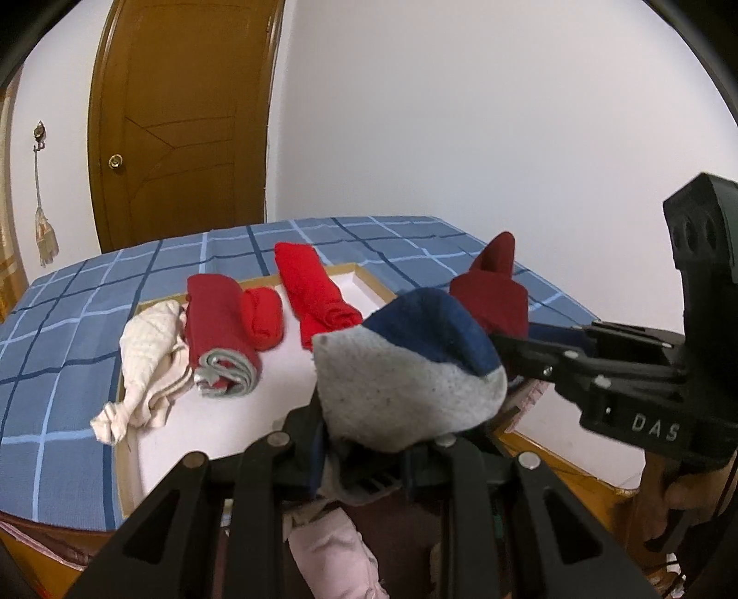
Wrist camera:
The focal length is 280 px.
Is pixel (324, 294) out past 40 centimeters from the camera? No
Which is closest to the camera between pixel (431, 187) and pixel (377, 448)? Pixel (377, 448)
How far is pixel (460, 109) from me, looking through this camera in cm? Round it. 57 centimeters
Please compute the straight-line distance between pixel (553, 206) and pixel (431, 187). Answer in cm. Round it. 34 centimeters
is pixel (402, 358) more distant from the lens than pixel (569, 302) No
Pixel (324, 294) from pixel (569, 302), distance in cm? Round it. 42 centimeters
